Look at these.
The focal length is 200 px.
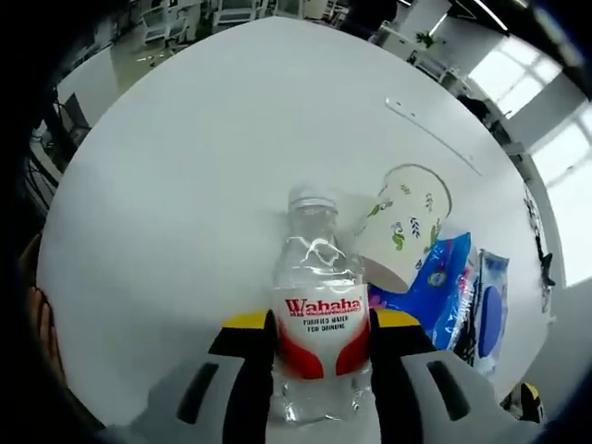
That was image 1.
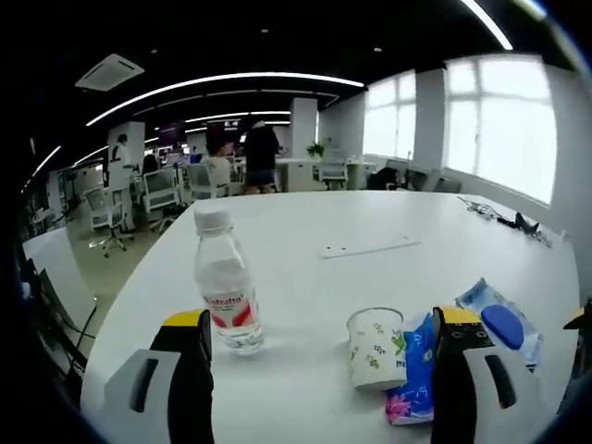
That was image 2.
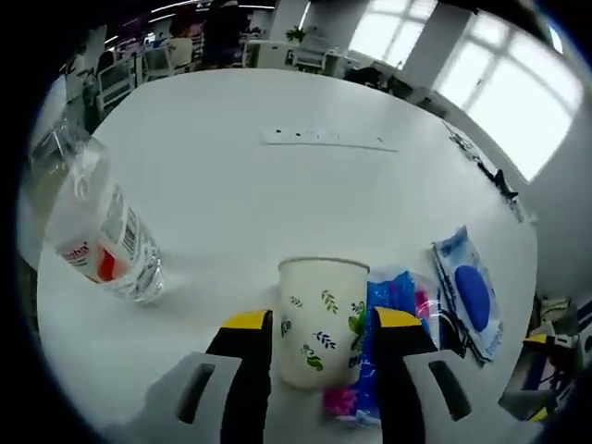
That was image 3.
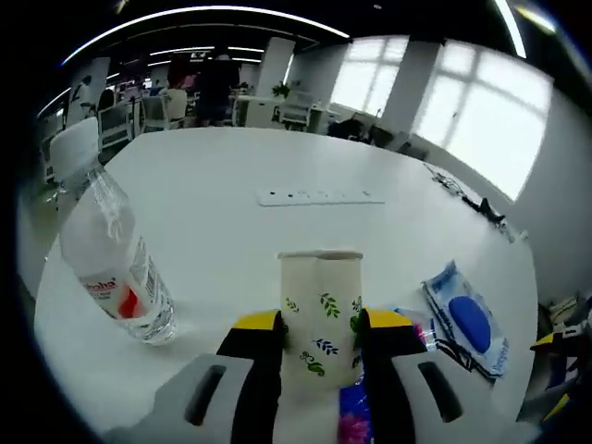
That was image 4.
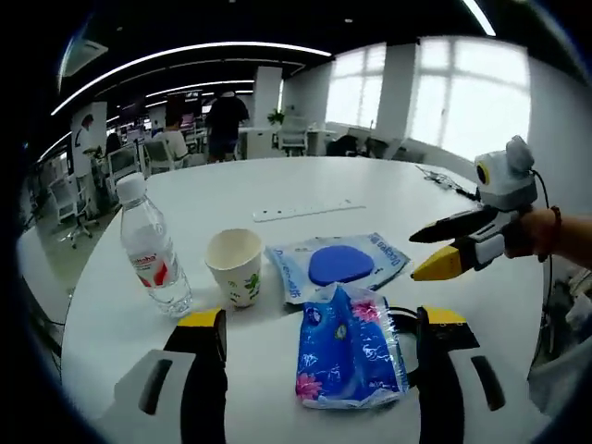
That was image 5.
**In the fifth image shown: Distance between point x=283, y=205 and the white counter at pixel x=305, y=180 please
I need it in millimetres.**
Roughly 208 millimeters.

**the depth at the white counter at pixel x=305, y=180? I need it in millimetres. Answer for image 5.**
652 millimeters or so.

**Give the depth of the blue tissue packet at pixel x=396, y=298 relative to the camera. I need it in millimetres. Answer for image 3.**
Roughly 144 millimeters.

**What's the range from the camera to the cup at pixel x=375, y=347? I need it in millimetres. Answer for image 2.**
About 152 millimeters from the camera.

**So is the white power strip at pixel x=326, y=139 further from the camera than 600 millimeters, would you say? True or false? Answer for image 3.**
false

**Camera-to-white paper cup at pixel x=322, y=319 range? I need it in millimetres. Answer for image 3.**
It's roughly 98 millimeters from the lens.

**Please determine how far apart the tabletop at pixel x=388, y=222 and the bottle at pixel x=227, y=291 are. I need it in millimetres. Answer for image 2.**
571 millimeters or so.

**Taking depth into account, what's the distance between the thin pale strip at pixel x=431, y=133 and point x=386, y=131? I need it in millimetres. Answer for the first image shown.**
It's about 142 millimeters.

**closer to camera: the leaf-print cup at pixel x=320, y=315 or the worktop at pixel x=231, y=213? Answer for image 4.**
Going with the leaf-print cup.

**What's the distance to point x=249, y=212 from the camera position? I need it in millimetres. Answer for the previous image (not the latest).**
Approximately 293 millimeters.

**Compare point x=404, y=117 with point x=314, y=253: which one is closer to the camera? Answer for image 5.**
It's point x=314, y=253.

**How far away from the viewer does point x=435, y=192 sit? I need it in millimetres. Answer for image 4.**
Estimated at 698 millimeters.

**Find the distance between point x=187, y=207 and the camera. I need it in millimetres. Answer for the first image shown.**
About 133 millimeters.

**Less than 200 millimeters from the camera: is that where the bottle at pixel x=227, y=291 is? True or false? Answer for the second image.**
true

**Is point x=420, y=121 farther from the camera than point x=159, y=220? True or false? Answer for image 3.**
true

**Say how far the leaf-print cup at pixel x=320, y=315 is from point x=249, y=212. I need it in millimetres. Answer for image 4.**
242 millimeters or so.

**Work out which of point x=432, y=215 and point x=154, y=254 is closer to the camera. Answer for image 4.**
That's point x=154, y=254.

